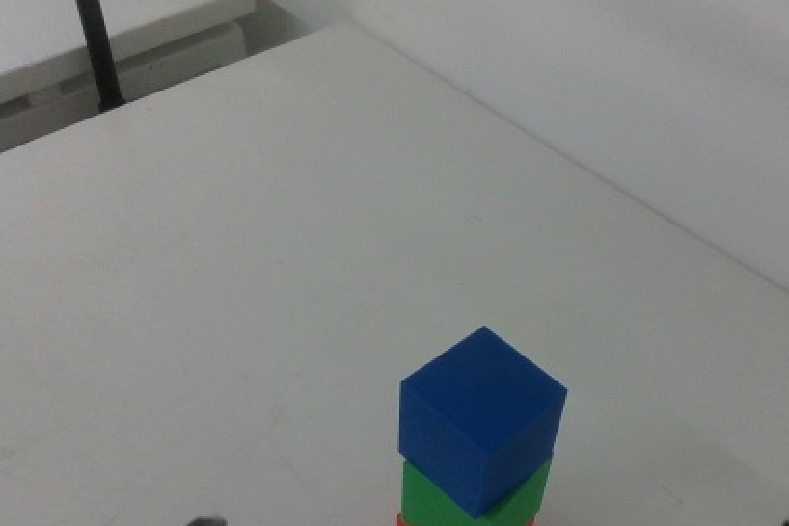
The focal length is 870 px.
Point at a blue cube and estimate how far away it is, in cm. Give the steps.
Location: (483, 403)
Edge pixels: (423, 472), (531, 364)
Apparent size = sqrt((531 - 423)^2 + (472 - 364)^2) = 153 px
True size ≈ 6.6 cm
Distance = focal length * true size / apparent size = 870 * 6.6 / 153 = 37.5 cm
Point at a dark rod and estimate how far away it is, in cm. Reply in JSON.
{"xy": [101, 45], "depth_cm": 76.7}
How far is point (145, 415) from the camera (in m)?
0.52
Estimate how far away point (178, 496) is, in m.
0.48
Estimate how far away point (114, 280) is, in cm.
58.8
